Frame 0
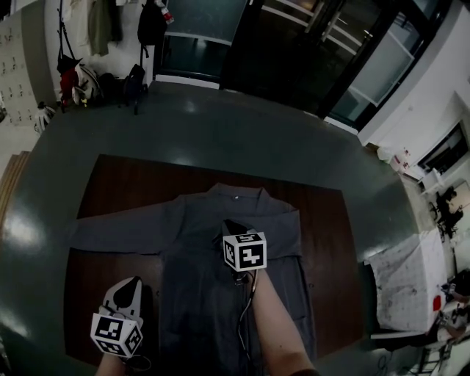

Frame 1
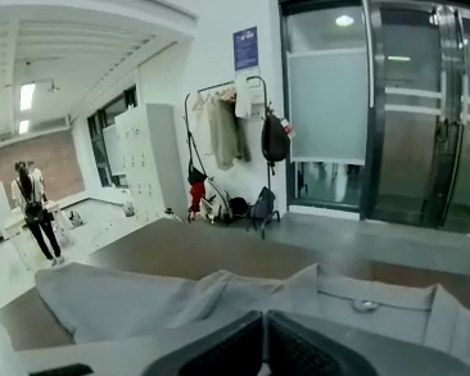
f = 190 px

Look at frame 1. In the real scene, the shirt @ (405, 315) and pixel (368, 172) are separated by 1.98 m, point to point.
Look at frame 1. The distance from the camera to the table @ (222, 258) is 0.35 m.
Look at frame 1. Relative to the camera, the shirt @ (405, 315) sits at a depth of 0.15 m.
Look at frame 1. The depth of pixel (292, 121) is 2.16 m.
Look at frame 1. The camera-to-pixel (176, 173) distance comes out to 2.84 m.
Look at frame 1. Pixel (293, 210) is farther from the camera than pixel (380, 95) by 0.83 m.
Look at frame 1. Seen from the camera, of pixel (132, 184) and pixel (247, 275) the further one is pixel (132, 184).
